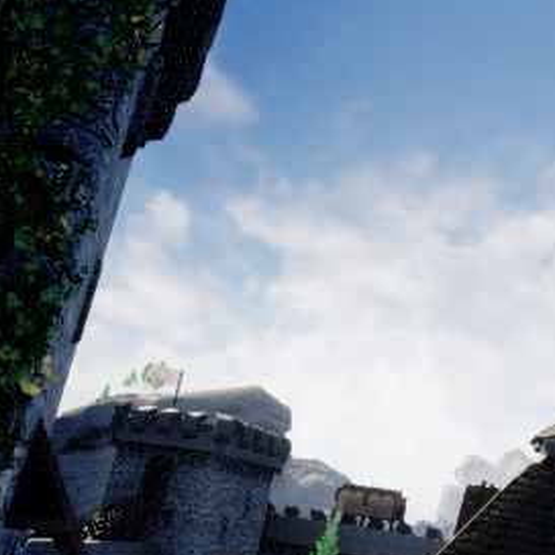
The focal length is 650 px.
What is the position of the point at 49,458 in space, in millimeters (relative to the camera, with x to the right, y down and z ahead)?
(-2791, 2349, 8844)

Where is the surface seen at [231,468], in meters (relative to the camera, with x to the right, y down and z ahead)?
(-3.45, 15.96, 54.42)

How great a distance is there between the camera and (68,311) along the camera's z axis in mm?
8640

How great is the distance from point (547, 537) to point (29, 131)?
51.0 feet

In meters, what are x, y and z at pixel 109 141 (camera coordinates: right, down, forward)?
(-1.76, -1.45, 7.94)

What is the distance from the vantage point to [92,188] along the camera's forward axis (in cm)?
771

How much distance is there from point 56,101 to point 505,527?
50.2 feet

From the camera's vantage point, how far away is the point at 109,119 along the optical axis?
310 inches

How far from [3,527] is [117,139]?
15.5 feet

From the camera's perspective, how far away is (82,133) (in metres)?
7.61

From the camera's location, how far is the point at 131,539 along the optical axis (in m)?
53.3

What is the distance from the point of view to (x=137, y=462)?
2200 inches

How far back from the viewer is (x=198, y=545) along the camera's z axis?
50.7 meters

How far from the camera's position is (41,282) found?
7.11 meters

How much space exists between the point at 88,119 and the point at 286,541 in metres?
59.9

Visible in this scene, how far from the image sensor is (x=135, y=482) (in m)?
55.2
